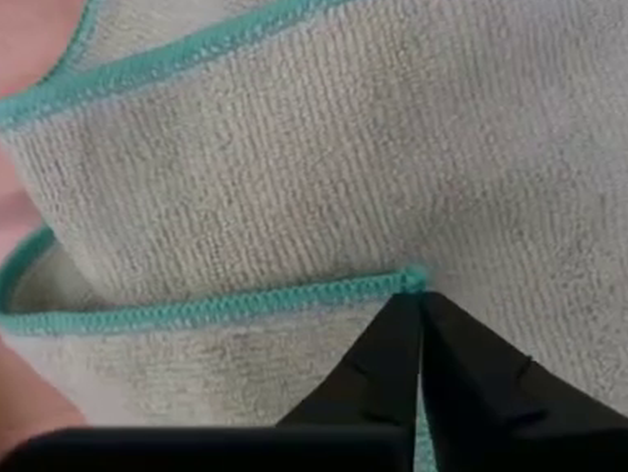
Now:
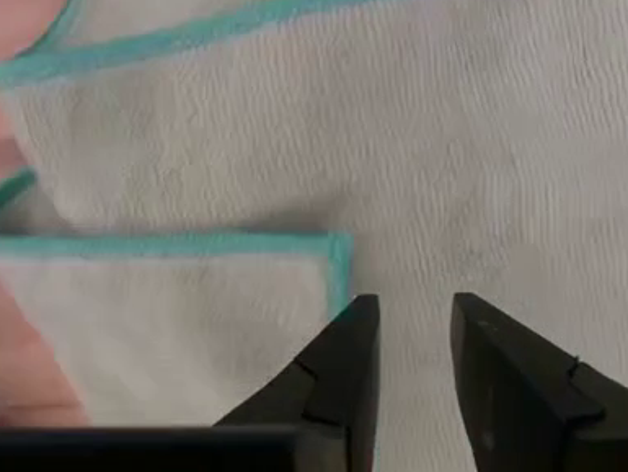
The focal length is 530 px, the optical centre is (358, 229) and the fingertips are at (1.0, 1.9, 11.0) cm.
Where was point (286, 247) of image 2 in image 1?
[343, 294]
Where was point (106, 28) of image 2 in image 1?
[122, 45]
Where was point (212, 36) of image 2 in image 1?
[244, 37]
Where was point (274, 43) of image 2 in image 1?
[322, 37]
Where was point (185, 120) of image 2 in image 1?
[218, 147]
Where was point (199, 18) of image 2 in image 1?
[227, 18]
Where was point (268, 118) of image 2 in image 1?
[321, 134]
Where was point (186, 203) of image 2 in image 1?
[229, 253]
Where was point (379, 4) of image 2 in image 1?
out of view
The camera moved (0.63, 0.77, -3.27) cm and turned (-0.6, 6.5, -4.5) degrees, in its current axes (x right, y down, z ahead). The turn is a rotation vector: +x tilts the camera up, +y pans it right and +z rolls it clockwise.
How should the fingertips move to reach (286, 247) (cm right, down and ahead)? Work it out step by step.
Match in image 1: (343, 294)
Lens distortion: small
Without the rotation = (343, 294) rotated by (0.6, -6.5, 4.5) degrees = (278, 285)
Parallax in y = 285 − 247 = 38 px
Pixels from centre = 285 − 229 = 56 px
Depth = (focal length × move down − pixels from centre × move ahead) ÷ parallax = (530 × 0.77 − 56 × (-3.27)) ÷ 38 = (408.1 − (-183.12)) ÷ 38 = 591.22 ÷ 38 = 15.6 cm
Right of the camera = (x − centre x) × depth ÷ focal length = (286 − 358) × 15.6 ÷ 530 = -2.1 cm
Down from the camera = (y − centre y) × depth ÷ focal length = (247 − 229) × 15.6 ÷ 530 = 0.5 cm
From the fingertips = (right, down, depth) − fingertips = (-2.1, 0.5, 15.6) − (1.0, 1.9, 11.0) = (-3.1, -1.4, 4.6) cm
Between the fingers? no
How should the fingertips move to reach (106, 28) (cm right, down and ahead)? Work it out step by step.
Match in image 1: (122, 45)
Lens distortion: small
Without the rotation = (122, 45) rotated by (0.6, -6.5, 4.5) degrees = (62, 6)
Parallax in x = 62 − 106 = -44 px
Pixels from centre = 62 − 358 = -296 px
Depth = (focal length × move right − pixels from centre × move ahead) ÷ parallax = (530 × 0.63 − (-296) × (-3.27)) ÷ (-44) = (333.9 − 967.92) ÷ (-44) = -634.02 ÷ (-44) = 14.4 cm
Right of the camera = (x − centre x) × depth ÷ focal length = (106 − 358) × 14.4 ÷ 530 = -6.8 cm
Down from the camera = (y − centre y) × depth ÷ focal length = (28 − 229) × 14.4 ÷ 530 = -5.5 cm
From the fingertips = (right, down, depth) − fingertips = (-6.8, -5.5, 14.4) − (1.0, 1.9, 11.0) = (-7.8, -7.4, 3.4) cm
Between the fingers? no
